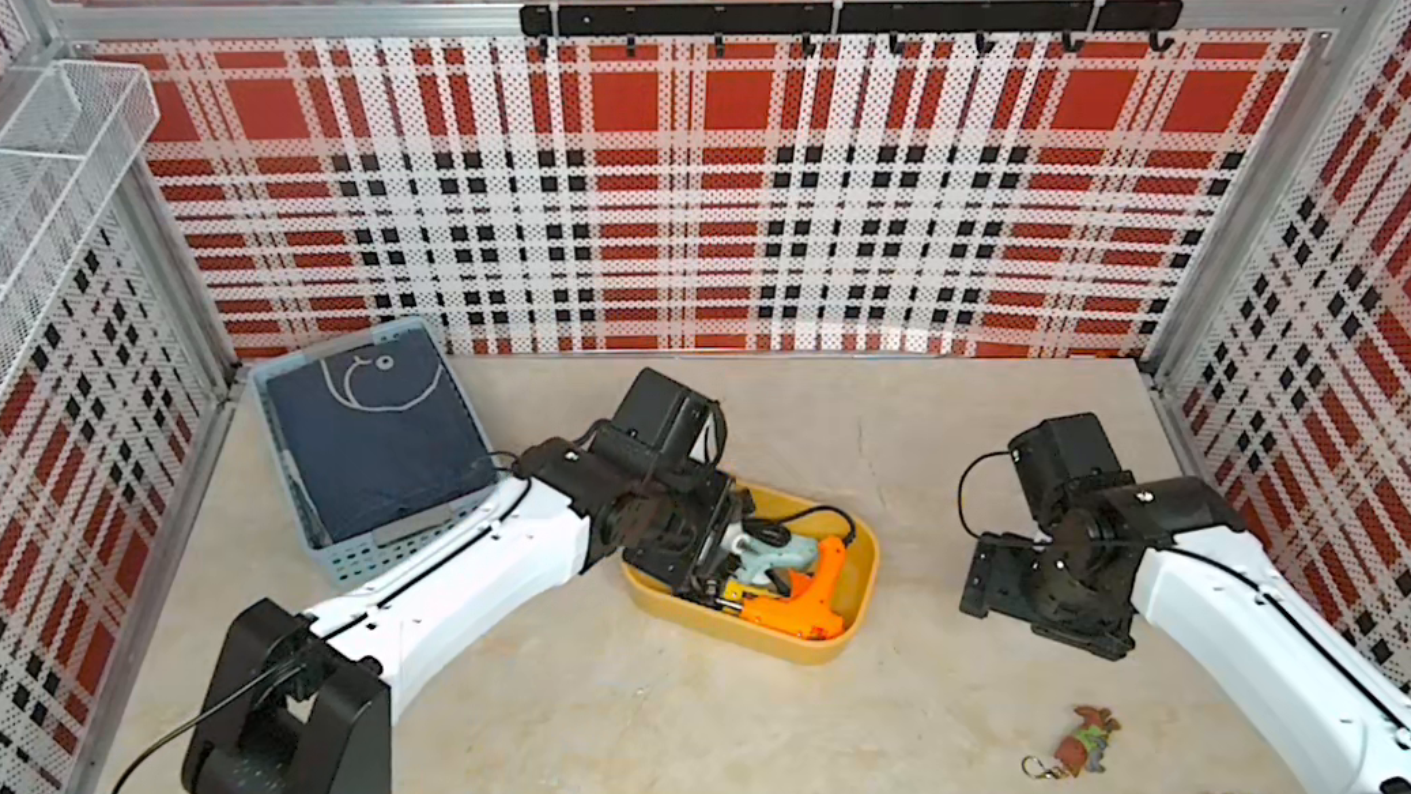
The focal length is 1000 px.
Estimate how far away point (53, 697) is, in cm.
94.2
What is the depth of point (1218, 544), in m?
0.57
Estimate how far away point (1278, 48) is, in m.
0.96
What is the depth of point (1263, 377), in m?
1.09
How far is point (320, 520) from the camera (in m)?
1.03
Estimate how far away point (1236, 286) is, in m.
1.14
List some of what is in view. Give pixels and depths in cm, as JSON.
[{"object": "red green toy keychain", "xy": [1083, 751], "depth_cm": 90.4}, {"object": "dark blue folded cloth", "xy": [373, 435], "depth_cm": 108.2}]
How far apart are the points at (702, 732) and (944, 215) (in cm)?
63.6
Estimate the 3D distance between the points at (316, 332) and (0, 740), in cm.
57.8
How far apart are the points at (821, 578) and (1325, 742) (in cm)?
52.3
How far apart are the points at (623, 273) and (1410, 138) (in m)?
0.78
